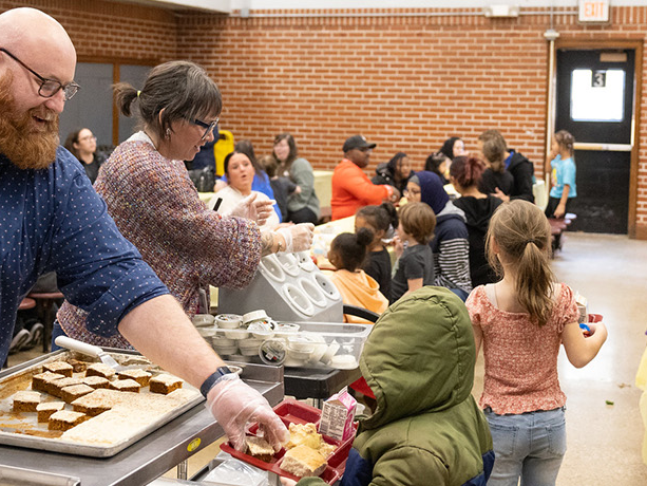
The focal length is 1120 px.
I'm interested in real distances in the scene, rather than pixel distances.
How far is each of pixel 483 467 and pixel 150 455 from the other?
95 centimetres

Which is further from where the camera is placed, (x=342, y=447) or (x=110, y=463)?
(x=342, y=447)

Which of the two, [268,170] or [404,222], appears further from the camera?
[268,170]

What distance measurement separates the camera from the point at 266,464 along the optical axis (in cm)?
219

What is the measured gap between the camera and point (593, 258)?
11526 mm

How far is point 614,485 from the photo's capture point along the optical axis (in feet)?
15.6

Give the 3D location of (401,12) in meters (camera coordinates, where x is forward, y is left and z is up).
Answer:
(13.45, -0.94, 2.78)

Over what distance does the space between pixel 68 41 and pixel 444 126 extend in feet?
38.0

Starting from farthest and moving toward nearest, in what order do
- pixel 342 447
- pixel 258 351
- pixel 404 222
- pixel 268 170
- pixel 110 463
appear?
pixel 268 170
pixel 404 222
pixel 258 351
pixel 342 447
pixel 110 463

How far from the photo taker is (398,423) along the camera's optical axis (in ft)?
7.74

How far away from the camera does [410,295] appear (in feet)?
8.06

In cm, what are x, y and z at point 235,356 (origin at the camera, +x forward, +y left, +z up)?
(298, 23, -30)

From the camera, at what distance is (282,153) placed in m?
11.4

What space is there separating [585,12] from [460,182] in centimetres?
636

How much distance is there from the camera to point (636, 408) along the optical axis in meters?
6.03

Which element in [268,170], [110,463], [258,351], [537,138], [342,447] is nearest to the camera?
[110,463]

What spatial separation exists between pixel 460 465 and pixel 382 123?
1161 cm

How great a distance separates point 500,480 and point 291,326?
2.89 ft

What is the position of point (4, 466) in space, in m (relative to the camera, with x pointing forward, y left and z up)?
(1.85, 0.52, -0.37)

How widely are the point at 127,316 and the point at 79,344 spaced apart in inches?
14.5

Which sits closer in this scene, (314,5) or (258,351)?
(258,351)

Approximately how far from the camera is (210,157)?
1167 centimetres

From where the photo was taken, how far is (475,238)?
22.4 feet
